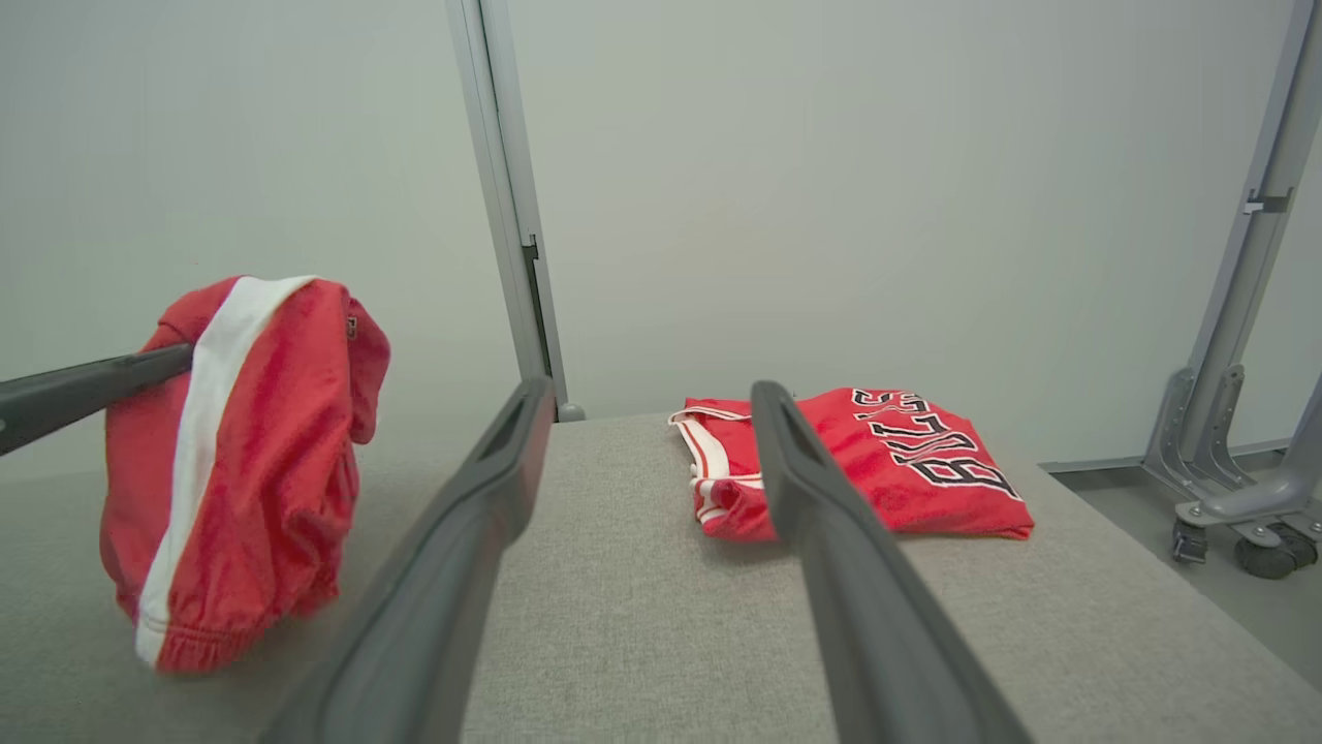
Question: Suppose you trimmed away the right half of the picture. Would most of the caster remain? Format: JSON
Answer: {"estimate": "no"}

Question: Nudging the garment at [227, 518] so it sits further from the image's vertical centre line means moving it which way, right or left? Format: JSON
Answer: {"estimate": "left"}

